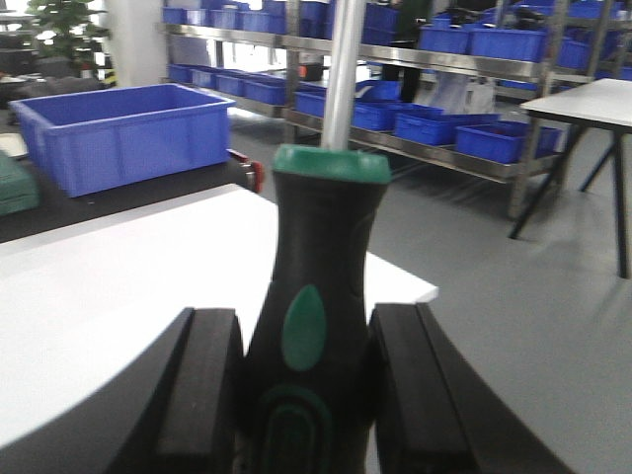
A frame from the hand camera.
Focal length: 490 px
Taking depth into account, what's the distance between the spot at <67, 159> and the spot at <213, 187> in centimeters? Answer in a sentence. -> Between the spot at <67, 159> and the spot at <213, 187>, the distance is 35.4 centimeters.
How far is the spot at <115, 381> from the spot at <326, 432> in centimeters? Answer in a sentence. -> Going straight from the spot at <115, 381> to the spot at <326, 432> covers 4.1 centimeters.
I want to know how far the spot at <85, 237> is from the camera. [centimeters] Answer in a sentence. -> From the lens, the spot at <85, 237> is about 102.9 centimeters away.
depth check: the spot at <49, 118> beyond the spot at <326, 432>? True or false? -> True.
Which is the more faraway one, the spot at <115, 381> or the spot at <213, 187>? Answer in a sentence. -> Of the spot at <115, 381> and the spot at <213, 187>, the more remote from the camera is the spot at <213, 187>.
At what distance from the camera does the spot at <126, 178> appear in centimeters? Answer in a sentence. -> In camera coordinates, the spot at <126, 178> has a depth of 117.8 centimeters.
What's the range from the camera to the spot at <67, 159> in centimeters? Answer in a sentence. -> The z-distance from the camera to the spot at <67, 159> is 107.4 centimeters.
